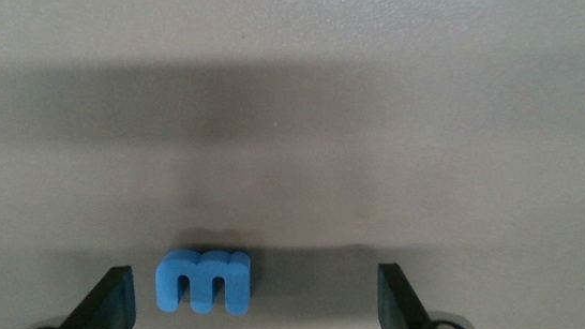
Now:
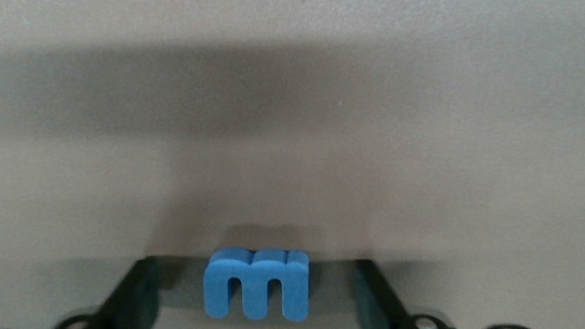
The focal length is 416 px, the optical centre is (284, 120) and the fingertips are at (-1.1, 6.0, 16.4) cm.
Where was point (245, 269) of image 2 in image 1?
[193, 268]
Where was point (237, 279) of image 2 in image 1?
[186, 276]
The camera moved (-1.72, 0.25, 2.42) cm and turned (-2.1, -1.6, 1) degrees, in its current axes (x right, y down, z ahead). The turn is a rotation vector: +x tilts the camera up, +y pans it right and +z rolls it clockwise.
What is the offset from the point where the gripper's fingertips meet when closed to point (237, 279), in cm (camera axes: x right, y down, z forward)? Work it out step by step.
Match in image 1: (186, 276)
Lens distortion: small
Corrected for the turn = (186, 276) rotated by (2.1, 1.6, -1) degrees = (202, 260)
Shift in x = 202 − 237 = -35 px
Pixels from centre = 202 − 284 = -82 px
Depth = (focal length × move right − pixels from centre × move ahead) / shift = (416 × (-1.72) − (-82) × 2.42) / (-35) = (-715.52 − (-198.44)) / (-35) = -517.08 / (-35) = 14.8 cm
Right of the camera = (x − centre x) × depth / focal length = (237 − 284) × 14.8 / 416 = -1.7 cm
Down from the camera = (y − centre y) × depth / focal length = (279 − 120) × 14.8 / 416 = 5.7 cm
From the fingertips = (right, down, depth) − fingertips = (-1.7, 5.7, 14.8) − (-1.1, 6.0, 16.4) = (-0.6, -0.3, -1.6) cm
Between the fingers? yes
